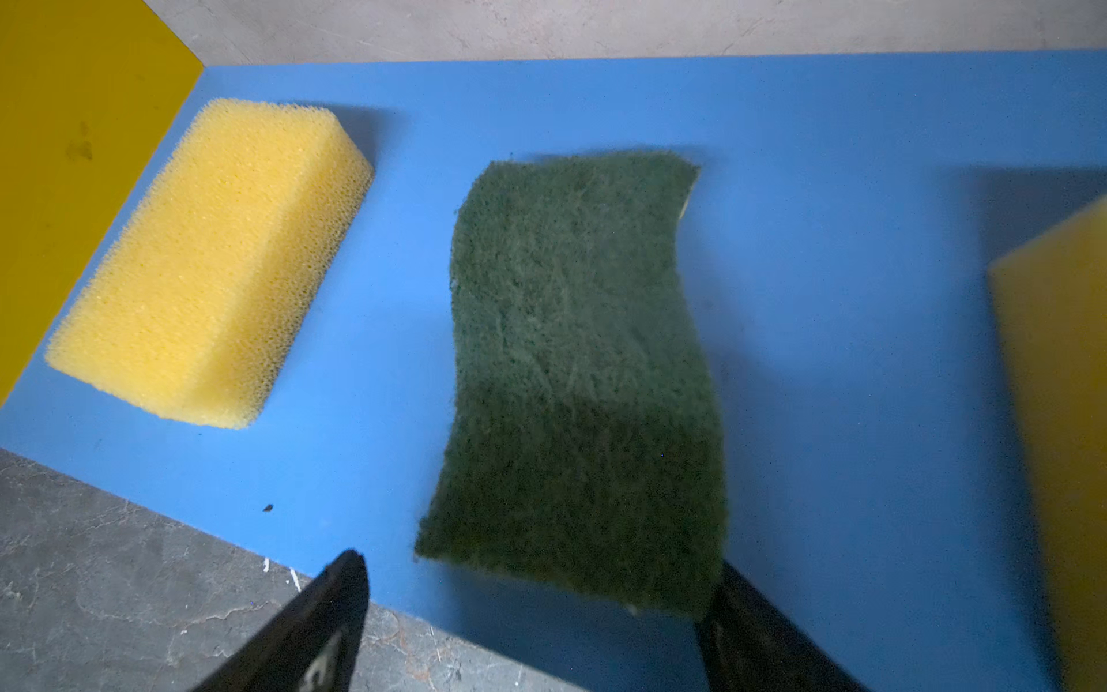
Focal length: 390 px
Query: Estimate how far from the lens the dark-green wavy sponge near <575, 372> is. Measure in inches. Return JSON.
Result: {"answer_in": 3.9}
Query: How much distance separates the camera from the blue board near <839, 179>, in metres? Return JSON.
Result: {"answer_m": 0.123}
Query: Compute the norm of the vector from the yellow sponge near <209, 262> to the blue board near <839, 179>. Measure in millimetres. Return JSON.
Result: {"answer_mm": 209}
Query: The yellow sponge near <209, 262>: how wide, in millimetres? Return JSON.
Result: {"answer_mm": 75}
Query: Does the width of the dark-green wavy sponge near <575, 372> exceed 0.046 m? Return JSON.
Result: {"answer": true}
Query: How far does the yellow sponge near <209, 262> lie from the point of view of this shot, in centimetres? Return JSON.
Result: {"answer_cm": 13.2}
